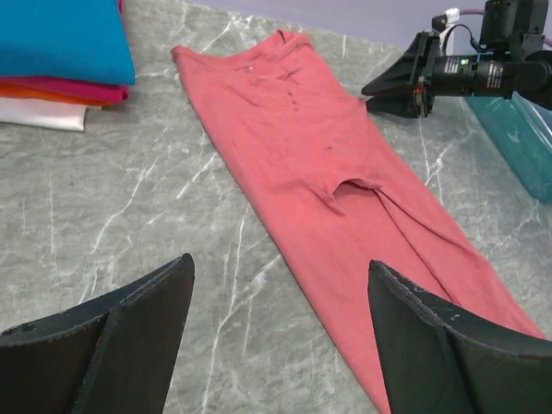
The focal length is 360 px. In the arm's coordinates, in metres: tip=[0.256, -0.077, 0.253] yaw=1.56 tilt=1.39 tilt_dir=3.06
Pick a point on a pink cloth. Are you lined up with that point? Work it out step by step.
Pink cloth: pixel (75, 88)
Going straight down, the gripper lands at: (197, 352)
Error right in the picture ≈ -0.165 m
Error up in the picture ≈ 0.236 m
Picture right, in the arm's axes = (cos(yaw), sin(yaw)) = (cos(1.56), sin(1.56)) = (0.011, 1.000)
Picture up, in the arm's axes = (-sin(yaw), cos(yaw)) = (-1.000, 0.011)
Move = error right · picture right + error up · picture up = -0.165 · (0.011, 1.000) + 0.236 · (-1.000, 0.011) = (-0.238, -0.162) m
Target = tip + move = (0.256, -0.077) + (-0.238, -0.162) = (0.018, -0.239) m
Distance to move = √((-0.238)² + (-0.162)²) = 0.288 m
Lined up (within 0.02 m)? 0.288 ≥ 0.02, so no
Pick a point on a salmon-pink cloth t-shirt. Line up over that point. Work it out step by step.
Salmon-pink cloth t-shirt: pixel (339, 202)
Going straight down, the gripper lands at: (197, 352)
Error right in the picture ≈ 0.157 m
Error up in the picture ≈ 0.201 m
Picture right, in the arm's axes = (cos(yaw), sin(yaw)) = (cos(1.56), sin(1.56)) = (0.011, 1.000)
Picture up, in the arm's axes = (-sin(yaw), cos(yaw)) = (-1.000, 0.011)
Move = error right · picture right + error up · picture up = 0.157 · (0.011, 1.000) + 0.201 · (-1.000, 0.011) = (-0.199, 0.159) m
Target = tip + move = (0.256, -0.077) + (-0.199, 0.159) = (0.057, 0.082) m
Distance to move = √((-0.199)² + 0.159²) = 0.255 m
Lined up to begin with (within 0.02 m)? 0.255 ≥ 0.02, so no
